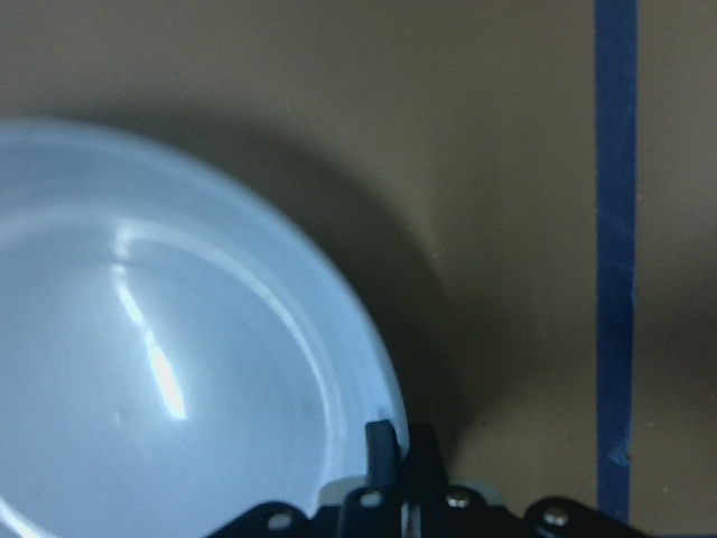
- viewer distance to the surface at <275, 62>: 139 mm
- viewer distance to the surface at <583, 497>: 167 mm
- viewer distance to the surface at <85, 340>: 170 mm
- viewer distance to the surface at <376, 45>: 134 mm
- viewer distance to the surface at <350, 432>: 168 mm
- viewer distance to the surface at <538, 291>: 148 mm
